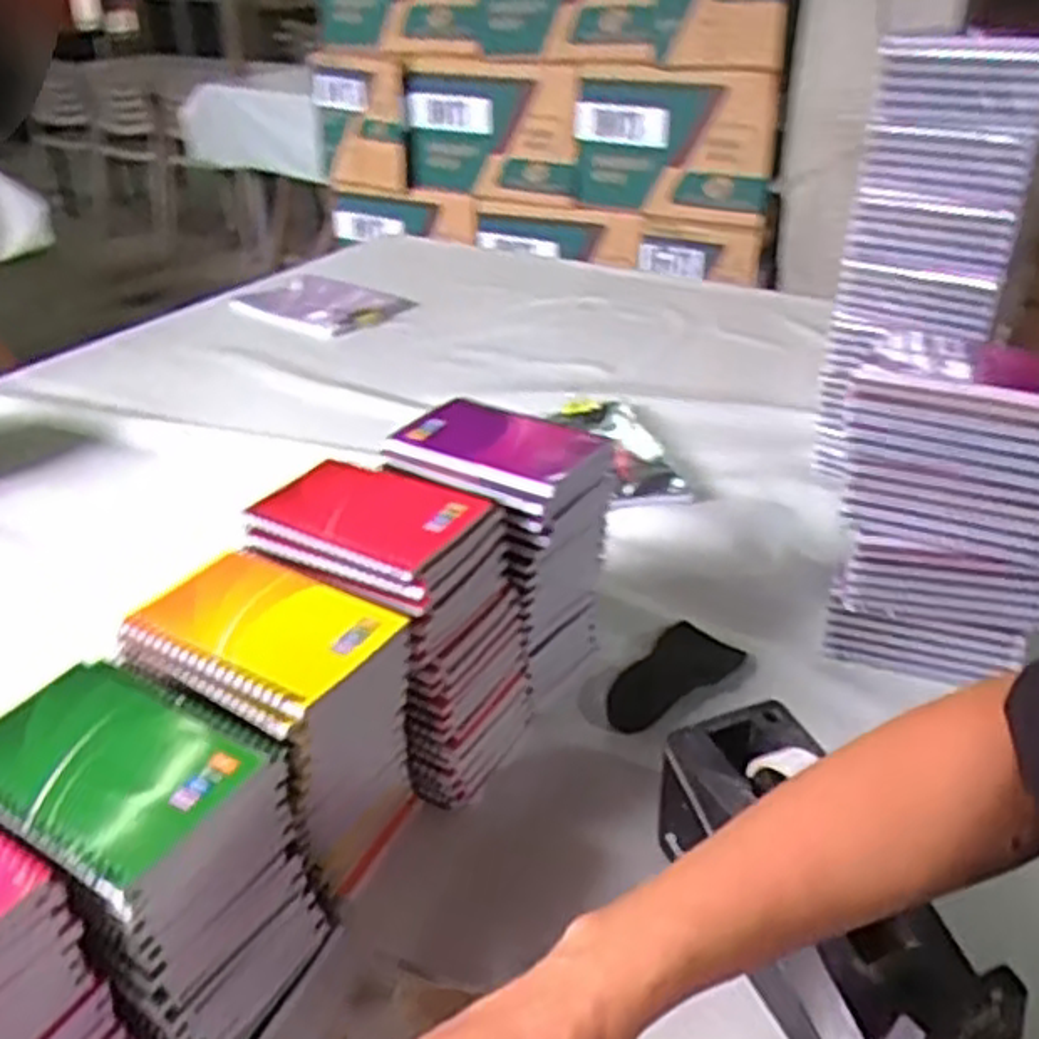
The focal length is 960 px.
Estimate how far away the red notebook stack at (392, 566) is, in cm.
60.8
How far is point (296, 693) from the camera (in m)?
0.491
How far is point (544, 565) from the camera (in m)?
0.628
